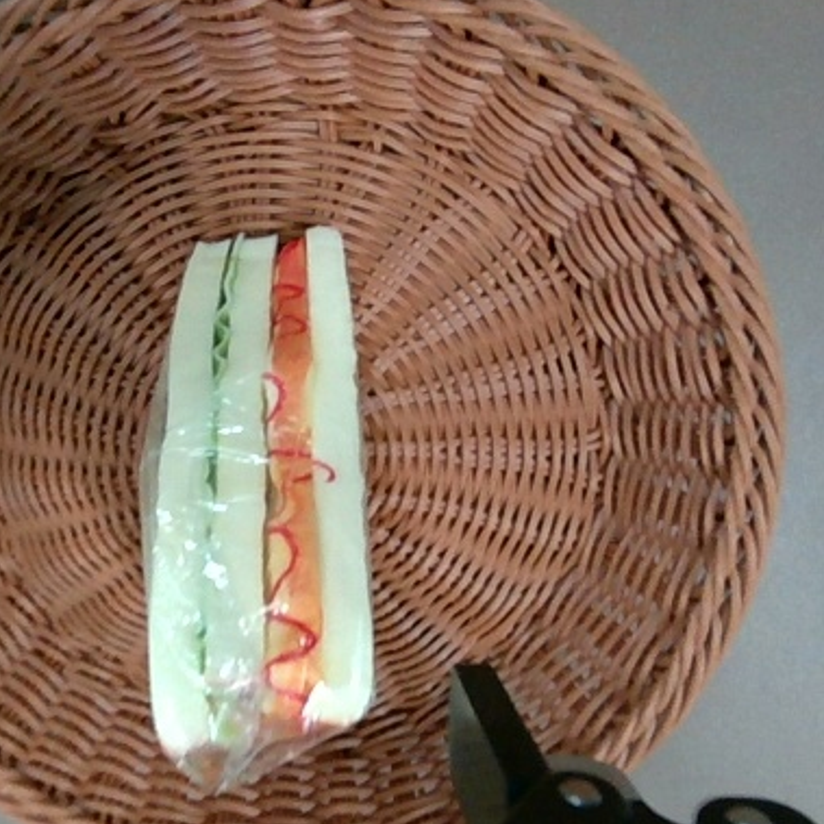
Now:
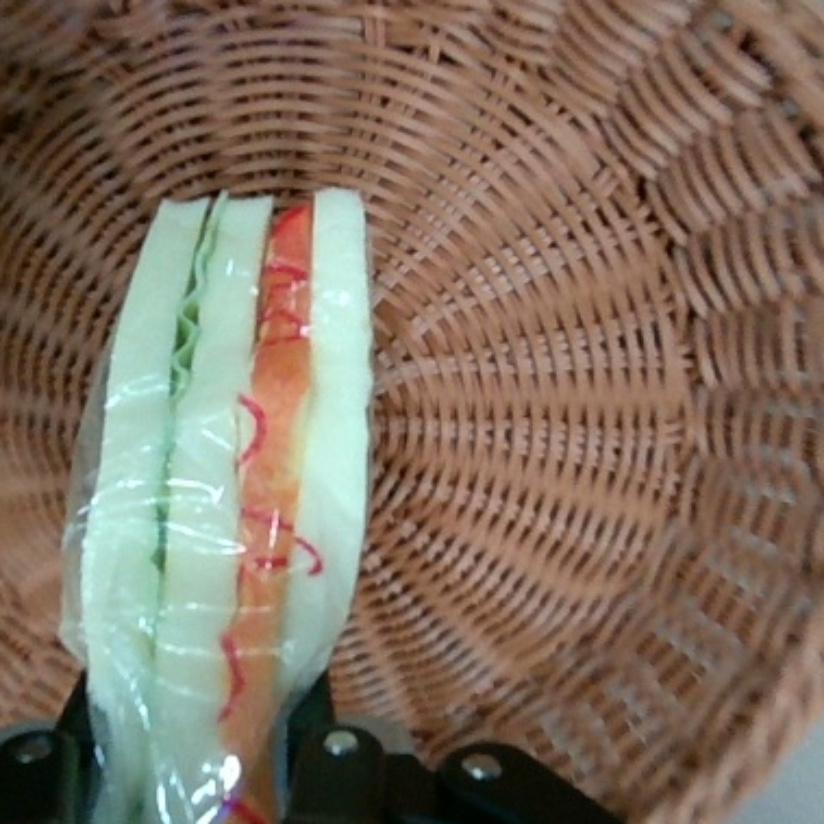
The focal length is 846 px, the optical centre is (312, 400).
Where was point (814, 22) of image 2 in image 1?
[661, 125]
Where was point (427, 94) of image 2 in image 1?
[373, 179]
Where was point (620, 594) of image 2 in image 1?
[562, 577]
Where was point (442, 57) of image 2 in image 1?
[384, 148]
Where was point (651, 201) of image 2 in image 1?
[559, 254]
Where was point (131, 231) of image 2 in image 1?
[136, 302]
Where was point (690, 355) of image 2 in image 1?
[601, 376]
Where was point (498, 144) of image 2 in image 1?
[434, 215]
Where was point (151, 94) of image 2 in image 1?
[146, 189]
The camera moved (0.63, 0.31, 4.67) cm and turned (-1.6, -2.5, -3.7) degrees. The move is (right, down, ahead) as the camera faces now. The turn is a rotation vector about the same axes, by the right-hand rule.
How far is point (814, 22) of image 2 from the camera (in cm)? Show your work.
Match in image 1: (661, 125)
Lens distortion: small
Without the rotation = (661, 125) rotated by (1.6, 2.5, 3.7) degrees = (727, 118)
Disparity in y = 118 - 22 = 96 px
Pixels from centre = 118 - 400 = -282 px
Depth = (focal length · move down - pixels from centre · move ahead) / disparity = (846 · 0.31 - (-282) · 4.67) / 96 = (262.26 - (-1316.94)) / 96 = 1579.2 / 96 = 16.4 cm
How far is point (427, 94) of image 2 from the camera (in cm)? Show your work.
Match in image 1: (373, 179)
Lens distortion: small
Without the rotation = (373, 179) rotated by (1.6, 2.5, 3.7) degrees = (426, 158)
Disparity in y = 158 - 94 = 64 px
Pixels from centre = 158 - 400 = -242 px
Depth = (focal length · move down - pixels from centre · move ahead) / disparity = (846 · 0.31 - (-242) · 4.67) / 64 = (262.26 - (-1130.14)) / 64 = 1392.4 / 64 = 21.8 cm
